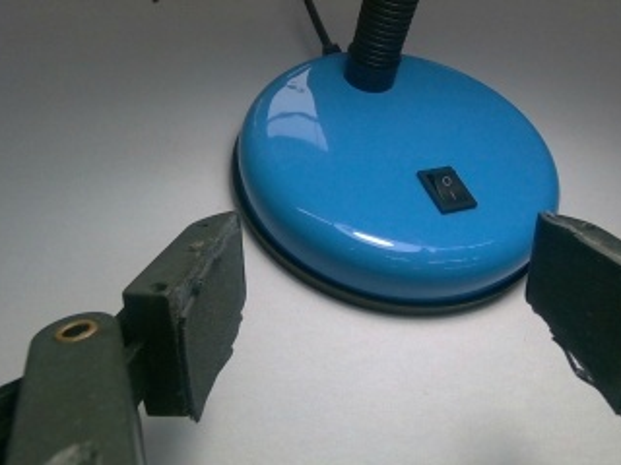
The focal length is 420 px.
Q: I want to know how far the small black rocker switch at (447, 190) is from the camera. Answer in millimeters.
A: The camera is 153mm from the small black rocker switch at (447, 190).
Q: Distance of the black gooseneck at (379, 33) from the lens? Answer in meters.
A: 0.173m.
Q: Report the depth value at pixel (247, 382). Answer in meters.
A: 0.132m.
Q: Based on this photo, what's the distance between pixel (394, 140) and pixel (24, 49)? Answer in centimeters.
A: Around 20.3cm, point to point.
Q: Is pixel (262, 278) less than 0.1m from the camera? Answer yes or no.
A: no
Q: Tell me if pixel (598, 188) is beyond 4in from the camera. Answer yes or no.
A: yes
